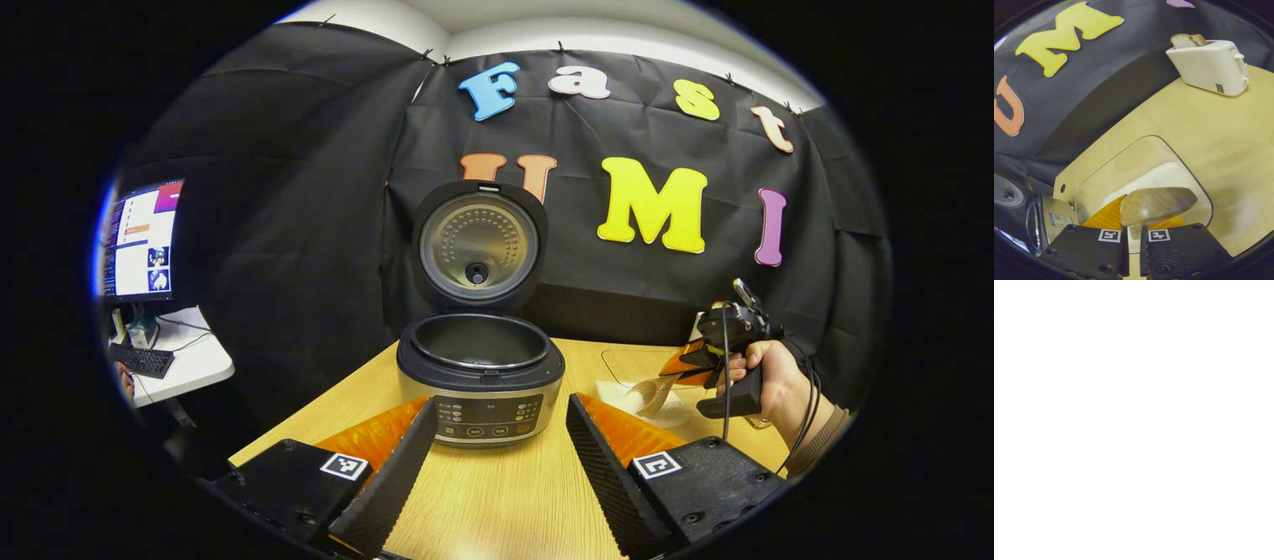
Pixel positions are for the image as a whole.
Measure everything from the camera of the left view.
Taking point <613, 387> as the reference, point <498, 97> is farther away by 14.7 inches.
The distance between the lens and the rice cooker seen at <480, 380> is 9.7 inches.
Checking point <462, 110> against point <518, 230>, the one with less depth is point <518, 230>.
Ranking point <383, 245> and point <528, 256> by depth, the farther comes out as point <383, 245>.
